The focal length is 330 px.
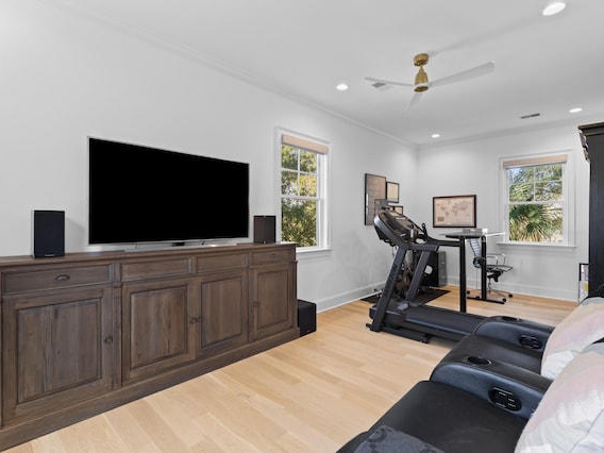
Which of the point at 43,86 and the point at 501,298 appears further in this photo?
the point at 501,298

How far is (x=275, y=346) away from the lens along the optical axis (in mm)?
3170

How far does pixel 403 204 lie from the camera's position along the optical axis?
20.1 ft

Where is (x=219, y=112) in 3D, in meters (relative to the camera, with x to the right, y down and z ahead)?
(-0.81, -1.13, 3.24)

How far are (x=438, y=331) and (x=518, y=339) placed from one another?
1190 millimetres

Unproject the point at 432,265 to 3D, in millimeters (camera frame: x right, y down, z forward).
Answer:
(2293, 680, 5677)

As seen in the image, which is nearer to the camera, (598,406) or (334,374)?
(598,406)

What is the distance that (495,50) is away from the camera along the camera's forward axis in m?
2.92

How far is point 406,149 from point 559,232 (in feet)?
9.24

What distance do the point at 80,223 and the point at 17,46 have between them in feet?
3.97

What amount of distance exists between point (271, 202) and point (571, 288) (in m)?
4.73

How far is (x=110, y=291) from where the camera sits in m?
2.16

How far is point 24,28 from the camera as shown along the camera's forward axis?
7.21 feet

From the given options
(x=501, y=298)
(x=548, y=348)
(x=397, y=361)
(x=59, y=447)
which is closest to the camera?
(x=548, y=348)

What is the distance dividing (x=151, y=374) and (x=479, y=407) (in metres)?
2.10

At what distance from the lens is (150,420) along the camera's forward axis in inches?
80.6

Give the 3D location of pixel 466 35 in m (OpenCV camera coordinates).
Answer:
(1.37, -1.59, 2.69)

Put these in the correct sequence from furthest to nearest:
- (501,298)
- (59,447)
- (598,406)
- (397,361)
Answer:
(501,298), (397,361), (59,447), (598,406)

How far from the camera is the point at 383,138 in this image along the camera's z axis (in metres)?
5.55

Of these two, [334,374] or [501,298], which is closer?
[334,374]

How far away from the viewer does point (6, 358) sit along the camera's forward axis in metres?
1.80

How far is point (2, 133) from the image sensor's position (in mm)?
2129

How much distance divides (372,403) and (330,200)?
2.78m
